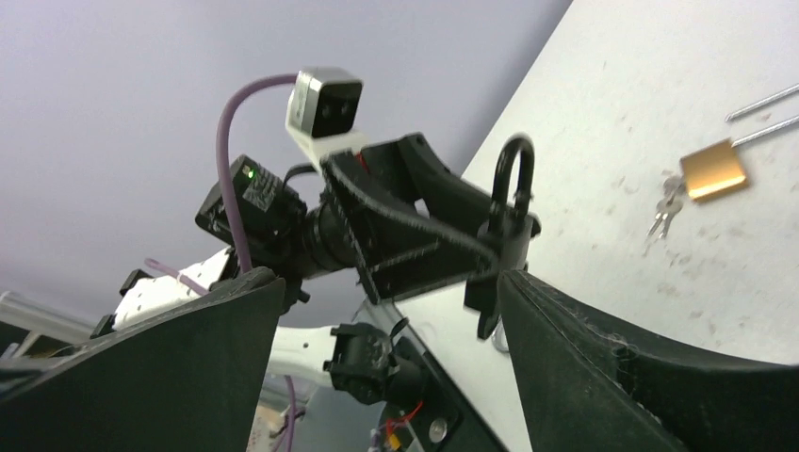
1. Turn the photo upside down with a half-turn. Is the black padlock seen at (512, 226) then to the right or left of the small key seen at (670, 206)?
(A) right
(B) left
A
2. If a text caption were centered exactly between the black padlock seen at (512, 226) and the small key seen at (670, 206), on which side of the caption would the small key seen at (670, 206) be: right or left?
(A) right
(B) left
A
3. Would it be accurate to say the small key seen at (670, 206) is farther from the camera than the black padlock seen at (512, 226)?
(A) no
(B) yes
B
